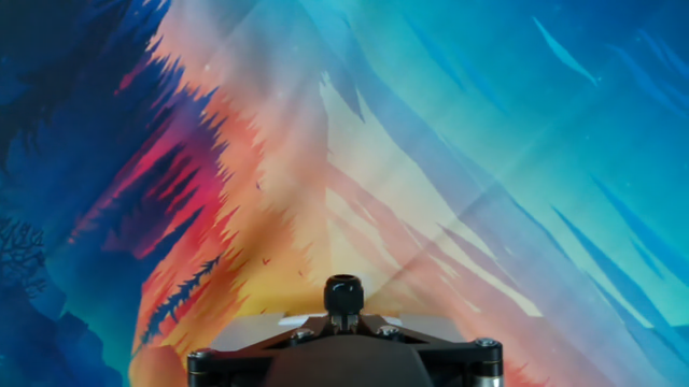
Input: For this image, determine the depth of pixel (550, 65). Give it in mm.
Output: Roughly 344 mm.
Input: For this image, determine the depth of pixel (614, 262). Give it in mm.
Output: Roughly 361 mm.
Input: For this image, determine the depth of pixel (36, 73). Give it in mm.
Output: Roughly 347 mm.
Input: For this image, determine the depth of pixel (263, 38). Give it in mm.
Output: Roughly 341 mm.
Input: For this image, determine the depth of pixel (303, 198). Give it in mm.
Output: Roughly 356 mm.
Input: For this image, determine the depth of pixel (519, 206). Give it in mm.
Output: Roughly 357 mm.
